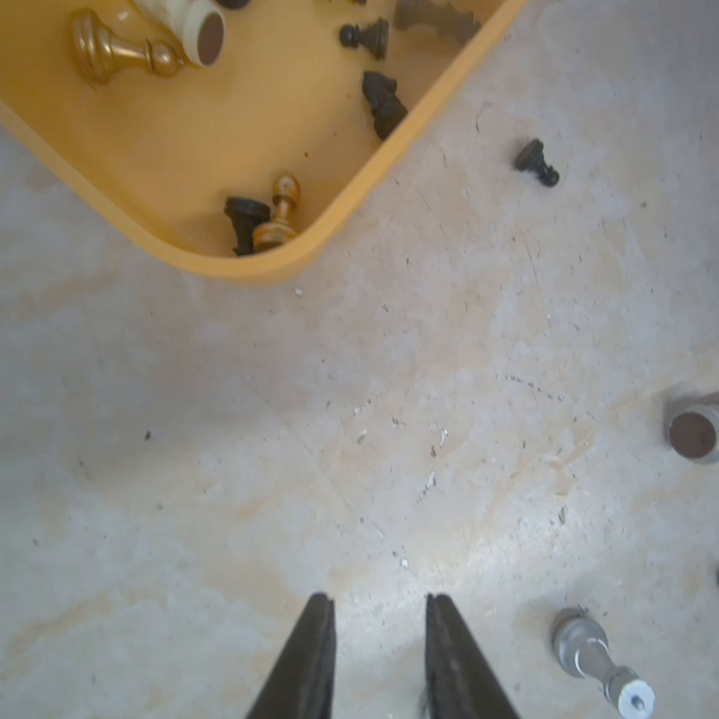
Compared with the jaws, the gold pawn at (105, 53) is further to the left in the image.
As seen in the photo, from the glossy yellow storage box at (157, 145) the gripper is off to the right.
